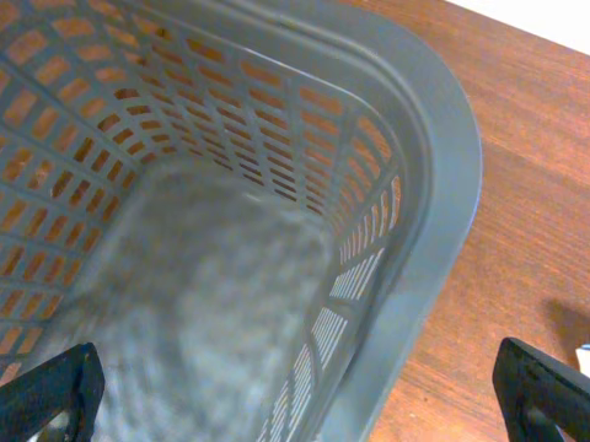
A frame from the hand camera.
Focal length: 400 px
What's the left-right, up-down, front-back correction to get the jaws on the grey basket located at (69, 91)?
left: 181 mm, up: 28 mm, forward: 252 mm
